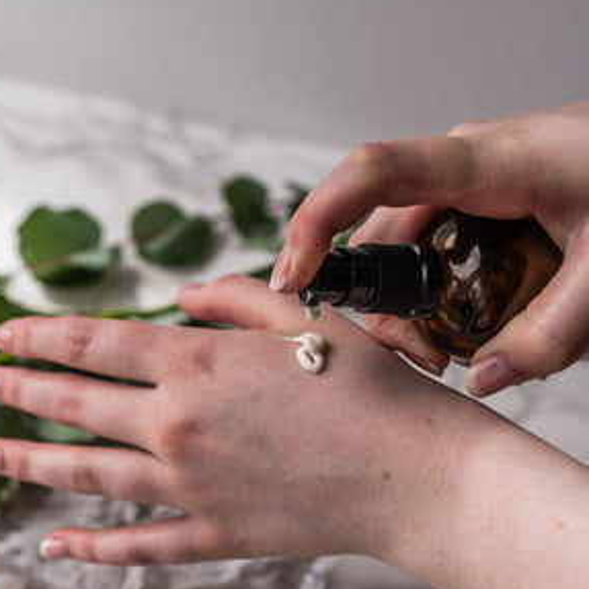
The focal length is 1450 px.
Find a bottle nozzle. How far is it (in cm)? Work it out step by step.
Pixel: (378, 280)
Edges: (300, 290), (442, 278)
Apparent size = sqrt((442 - 300)**2 + (290 - 278)**2) = 143 px
Physical size ~ 4.8 cm
Depth = focal length * physical size / apparent size = 1450 * 4.8 / 143 = 48.7 cm
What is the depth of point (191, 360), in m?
0.576
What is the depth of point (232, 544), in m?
0.573
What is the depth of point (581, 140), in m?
0.495
